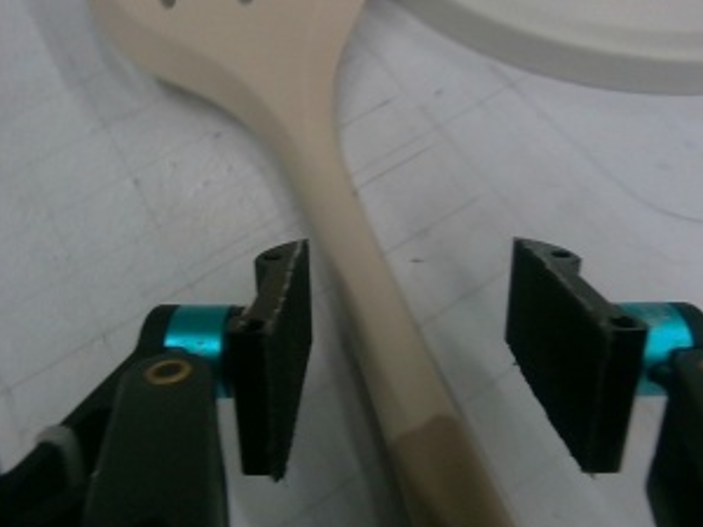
In three-dimensional space, how far apart are the spatula handle located at (378, 333) and the point at (312, 392)?
2.0 cm.
In this image, is the spatula handle located at (378, 333) over 20 cm away from the camera?
No.
Checking: how far is the point at (162, 57) from my camera right now?
13.5 cm.
